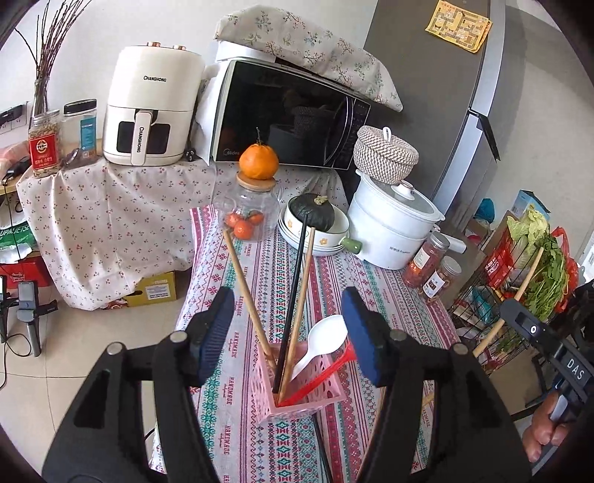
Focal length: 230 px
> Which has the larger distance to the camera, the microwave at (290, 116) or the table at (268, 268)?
The microwave.
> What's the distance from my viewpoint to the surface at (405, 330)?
Roughly 0.389 m.
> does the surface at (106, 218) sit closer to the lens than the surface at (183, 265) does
Yes.
